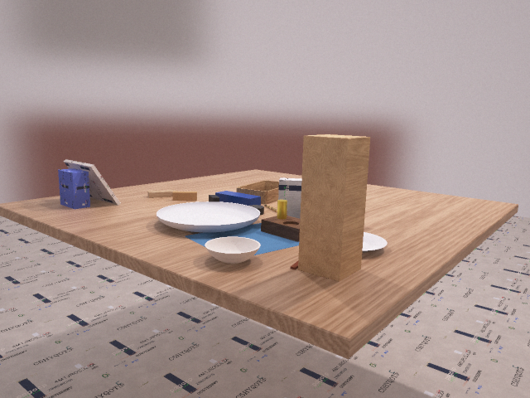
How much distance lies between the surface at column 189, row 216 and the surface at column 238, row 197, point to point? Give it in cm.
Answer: ~22 cm.
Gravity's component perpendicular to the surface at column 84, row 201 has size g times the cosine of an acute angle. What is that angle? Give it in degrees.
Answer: ~90 deg.
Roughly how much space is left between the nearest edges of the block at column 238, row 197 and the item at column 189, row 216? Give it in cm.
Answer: ~9 cm.
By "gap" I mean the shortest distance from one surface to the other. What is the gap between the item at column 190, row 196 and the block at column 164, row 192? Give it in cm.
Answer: ~4 cm.
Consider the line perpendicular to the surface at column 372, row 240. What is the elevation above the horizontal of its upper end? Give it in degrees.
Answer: ~70 deg.
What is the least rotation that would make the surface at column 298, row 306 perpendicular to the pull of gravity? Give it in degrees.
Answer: ~0 deg.
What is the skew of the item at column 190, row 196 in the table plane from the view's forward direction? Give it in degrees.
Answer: ~85 deg.
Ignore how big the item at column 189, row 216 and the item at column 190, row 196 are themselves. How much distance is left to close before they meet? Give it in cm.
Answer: ~16 cm.
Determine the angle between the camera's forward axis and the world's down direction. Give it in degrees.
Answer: ~79 deg.
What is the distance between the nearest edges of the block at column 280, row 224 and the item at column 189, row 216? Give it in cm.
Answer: ~2 cm.
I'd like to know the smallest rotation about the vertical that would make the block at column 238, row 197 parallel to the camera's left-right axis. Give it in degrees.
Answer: ~37 deg.
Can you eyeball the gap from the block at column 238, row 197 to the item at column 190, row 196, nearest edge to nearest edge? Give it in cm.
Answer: ~6 cm.
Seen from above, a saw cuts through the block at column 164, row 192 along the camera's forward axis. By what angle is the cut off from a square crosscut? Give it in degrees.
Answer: ~22 deg.
